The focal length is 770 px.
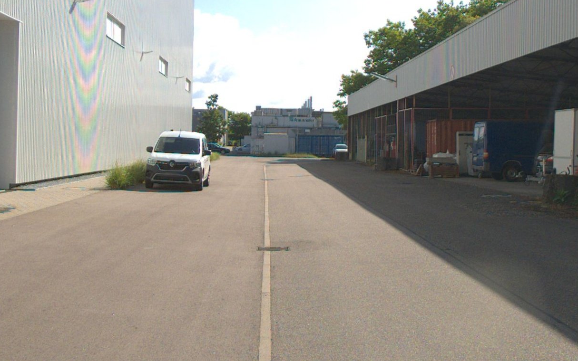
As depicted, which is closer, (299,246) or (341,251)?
(341,251)

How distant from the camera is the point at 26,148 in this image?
21585 millimetres

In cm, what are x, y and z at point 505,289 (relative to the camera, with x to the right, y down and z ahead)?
(228, 109, 817)

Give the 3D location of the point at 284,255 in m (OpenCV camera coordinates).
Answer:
(-0.06, 1.03, 11.11)

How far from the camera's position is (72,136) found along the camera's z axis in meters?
26.6

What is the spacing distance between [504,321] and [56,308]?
3.96m

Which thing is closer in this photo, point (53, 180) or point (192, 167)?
point (192, 167)

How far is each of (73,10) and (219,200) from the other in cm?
994

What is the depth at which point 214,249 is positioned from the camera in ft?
37.8

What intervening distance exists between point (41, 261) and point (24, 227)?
3591 mm

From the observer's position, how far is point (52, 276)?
8.64 meters

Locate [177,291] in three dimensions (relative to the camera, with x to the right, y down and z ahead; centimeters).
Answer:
(-116, 110, 802)

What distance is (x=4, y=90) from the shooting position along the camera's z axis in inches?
816

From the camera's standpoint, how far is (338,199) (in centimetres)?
2106

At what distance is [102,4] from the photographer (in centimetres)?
3103

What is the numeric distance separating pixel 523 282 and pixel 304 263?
2.87m

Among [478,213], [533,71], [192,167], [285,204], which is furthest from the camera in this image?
[533,71]

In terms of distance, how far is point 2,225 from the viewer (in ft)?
42.8

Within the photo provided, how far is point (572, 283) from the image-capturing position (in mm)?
8449

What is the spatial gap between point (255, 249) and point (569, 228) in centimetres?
564

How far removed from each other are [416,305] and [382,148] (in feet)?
148

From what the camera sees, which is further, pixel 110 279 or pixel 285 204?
pixel 285 204

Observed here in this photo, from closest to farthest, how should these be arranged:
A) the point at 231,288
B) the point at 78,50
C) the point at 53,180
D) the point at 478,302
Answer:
the point at 478,302 → the point at 231,288 → the point at 53,180 → the point at 78,50
